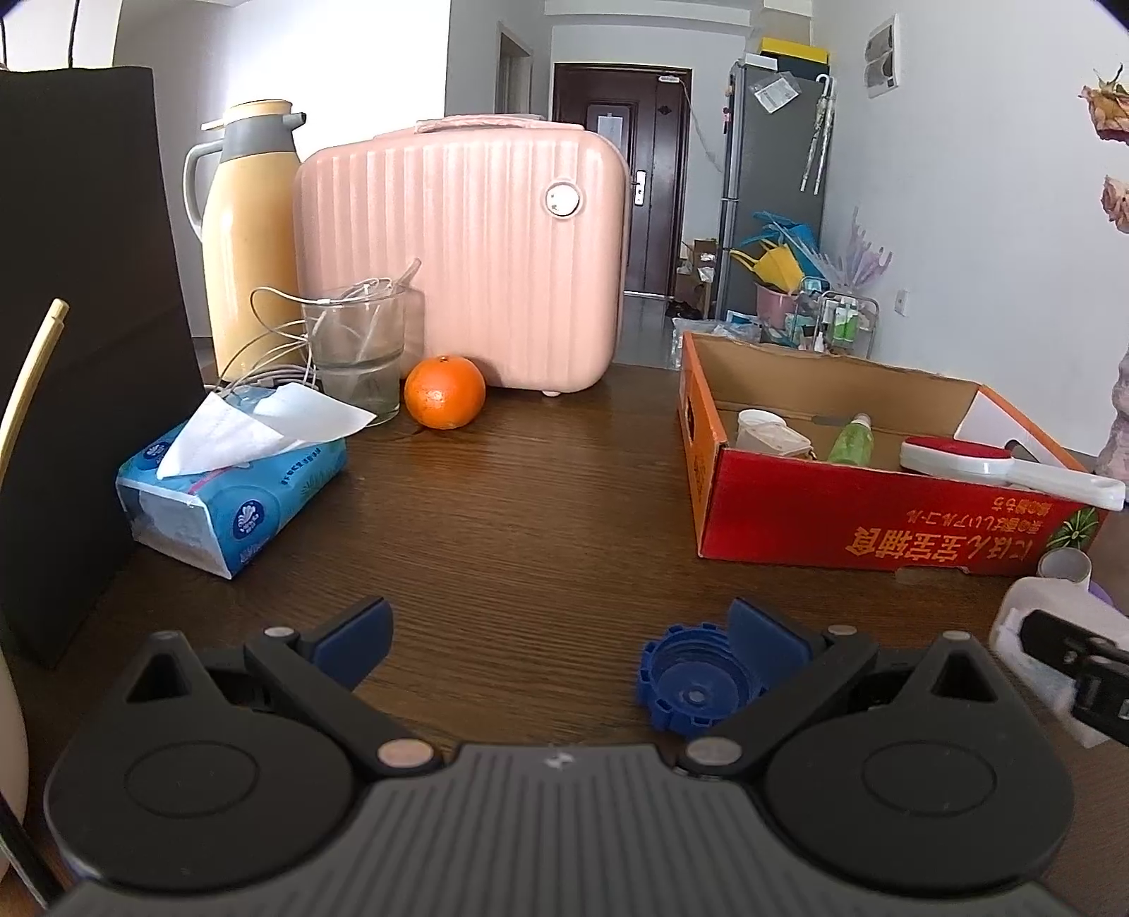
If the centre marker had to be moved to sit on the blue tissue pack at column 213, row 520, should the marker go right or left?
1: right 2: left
2: left
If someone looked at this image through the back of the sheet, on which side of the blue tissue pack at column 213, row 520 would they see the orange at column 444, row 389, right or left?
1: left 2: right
1: left
